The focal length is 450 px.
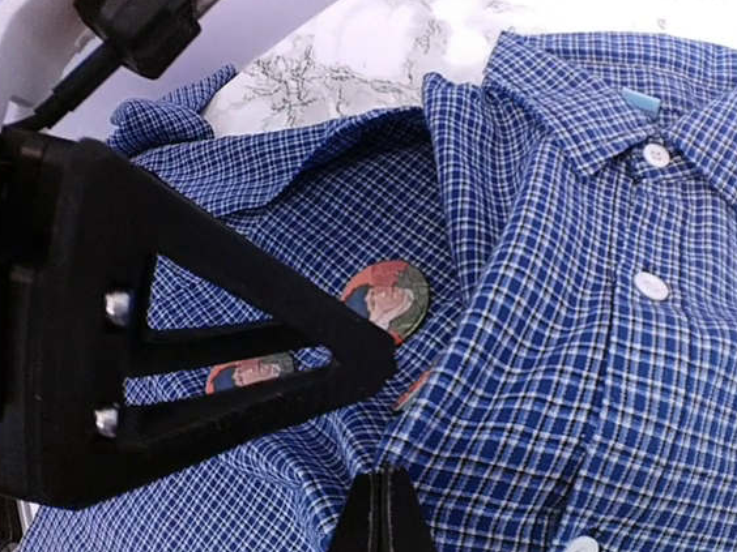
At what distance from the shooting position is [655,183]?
0.522 ft

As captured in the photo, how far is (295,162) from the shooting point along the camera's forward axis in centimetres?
24.3

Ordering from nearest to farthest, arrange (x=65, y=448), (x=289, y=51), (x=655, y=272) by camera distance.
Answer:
(x=65, y=448) → (x=655, y=272) → (x=289, y=51)

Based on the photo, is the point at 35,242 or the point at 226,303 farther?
the point at 226,303

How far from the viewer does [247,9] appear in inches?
14.30

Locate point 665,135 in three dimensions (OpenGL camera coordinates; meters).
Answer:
(0.131, 0.061, -0.161)

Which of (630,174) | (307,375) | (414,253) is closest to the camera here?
(307,375)

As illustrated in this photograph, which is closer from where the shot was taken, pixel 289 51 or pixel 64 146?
pixel 64 146

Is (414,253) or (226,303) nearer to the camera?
(414,253)

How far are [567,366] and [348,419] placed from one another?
8.1 cm

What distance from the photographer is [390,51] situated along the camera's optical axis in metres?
0.289

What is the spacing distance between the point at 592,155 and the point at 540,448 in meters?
0.117

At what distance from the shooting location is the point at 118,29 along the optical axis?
0.075 metres

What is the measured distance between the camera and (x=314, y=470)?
0.151 meters

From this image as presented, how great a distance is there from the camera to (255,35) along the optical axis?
0.360 m

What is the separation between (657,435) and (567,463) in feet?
0.095

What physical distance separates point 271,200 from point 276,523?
6.65 inches

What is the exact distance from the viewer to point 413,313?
0.189m

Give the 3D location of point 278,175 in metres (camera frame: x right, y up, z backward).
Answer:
(-0.051, 0.057, -0.248)

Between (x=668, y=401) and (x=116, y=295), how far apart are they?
0.140 metres

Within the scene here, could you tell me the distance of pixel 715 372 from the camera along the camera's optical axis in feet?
0.355

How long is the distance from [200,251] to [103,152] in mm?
24

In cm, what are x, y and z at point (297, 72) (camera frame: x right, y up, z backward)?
(-5.5, 15.7, -32.0)
